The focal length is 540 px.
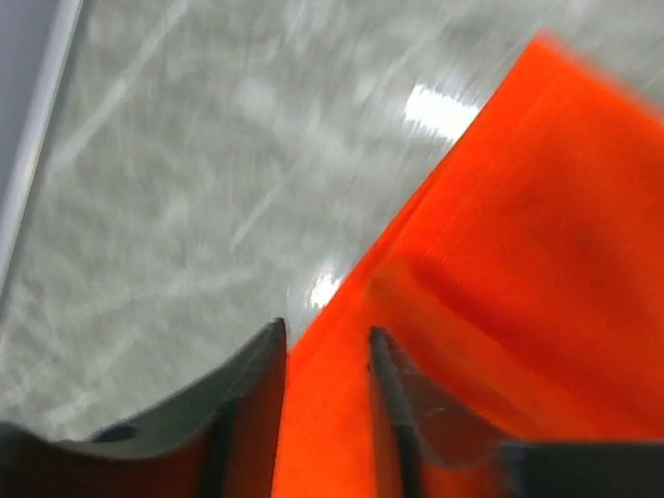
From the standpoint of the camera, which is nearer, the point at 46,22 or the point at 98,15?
the point at 98,15

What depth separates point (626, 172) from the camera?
159 millimetres

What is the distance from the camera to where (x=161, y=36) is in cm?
20.8

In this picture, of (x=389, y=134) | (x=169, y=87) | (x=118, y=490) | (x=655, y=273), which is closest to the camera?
(x=118, y=490)

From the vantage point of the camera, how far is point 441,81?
0.577 feet

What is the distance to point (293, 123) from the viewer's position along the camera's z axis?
0.194m

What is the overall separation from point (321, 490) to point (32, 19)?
0.766 ft

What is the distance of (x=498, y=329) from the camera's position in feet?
0.576

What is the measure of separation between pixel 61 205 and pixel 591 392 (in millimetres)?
220

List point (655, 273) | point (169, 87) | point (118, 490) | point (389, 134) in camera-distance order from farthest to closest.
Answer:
1. point (169, 87)
2. point (389, 134)
3. point (655, 273)
4. point (118, 490)

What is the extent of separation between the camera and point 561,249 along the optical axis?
16.6cm

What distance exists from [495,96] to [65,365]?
0.214 m

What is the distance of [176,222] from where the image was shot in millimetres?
216

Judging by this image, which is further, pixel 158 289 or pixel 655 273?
pixel 158 289

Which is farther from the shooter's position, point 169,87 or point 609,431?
point 169,87

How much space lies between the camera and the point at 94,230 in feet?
0.754

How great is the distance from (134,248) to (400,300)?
0.114 meters

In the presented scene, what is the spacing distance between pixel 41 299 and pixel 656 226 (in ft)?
0.807

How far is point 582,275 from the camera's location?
0.542 feet

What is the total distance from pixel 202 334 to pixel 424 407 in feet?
0.483

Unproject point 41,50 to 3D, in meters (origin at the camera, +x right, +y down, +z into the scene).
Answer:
(-0.125, -0.086, 0.238)

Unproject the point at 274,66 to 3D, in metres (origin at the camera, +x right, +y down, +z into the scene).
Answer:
(-0.020, -0.064, 0.194)

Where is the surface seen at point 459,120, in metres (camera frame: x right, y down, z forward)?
(0.042, -0.042, 0.175)
